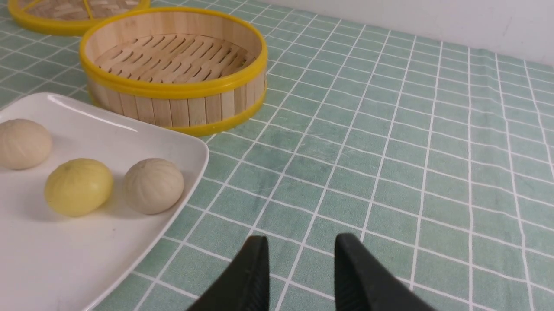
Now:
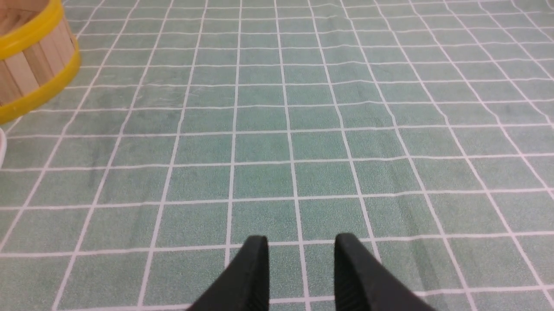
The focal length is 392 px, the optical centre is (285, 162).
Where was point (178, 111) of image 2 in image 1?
[330, 166]
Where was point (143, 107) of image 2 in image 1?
[304, 155]
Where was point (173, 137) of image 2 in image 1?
[321, 189]
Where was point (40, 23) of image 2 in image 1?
[252, 70]
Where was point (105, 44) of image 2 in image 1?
[285, 87]
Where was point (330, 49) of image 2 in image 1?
[478, 146]
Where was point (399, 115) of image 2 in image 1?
[529, 237]
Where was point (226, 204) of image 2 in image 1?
hidden
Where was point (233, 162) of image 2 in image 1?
[365, 229]
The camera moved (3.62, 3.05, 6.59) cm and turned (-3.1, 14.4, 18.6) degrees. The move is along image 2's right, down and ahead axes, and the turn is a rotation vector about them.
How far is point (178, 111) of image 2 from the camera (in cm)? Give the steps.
Same point in image 1: (330, 166)
Lens distortion: small
With the camera's turn undone = (330, 166) rotated by (3.1, -14.4, -18.6) degrees = (228, 146)
Parallax in x = 228 - 178 = 50 px
Pixels from centre = 228 - 285 = -57 px
Depth = (focal length · move right - pixels from centre · move ahead) / parallax = (392 · 3.62 - (-57) · 6.59) / 50 = (1419.04 - (-375.63)) / 50 = 1794.67 / 50 = 35.9 cm
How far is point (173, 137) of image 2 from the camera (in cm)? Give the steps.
Same point in image 1: (321, 189)
Lens distortion: small
With the camera's turn undone = (321, 189) rotated by (3.1, -14.4, -18.6) degrees = (227, 171)
Parallax in x = 227 - 173 = 54 px
Pixels from centre = 227 - 285 = -58 px
Depth = (focal length · move right - pixels from centre · move ahead) / parallax = (392 · 3.62 - (-58) · 6.59) / 54 = (1419.04 - (-382.22)) / 54 = 1801.26 / 54 = 33.4 cm
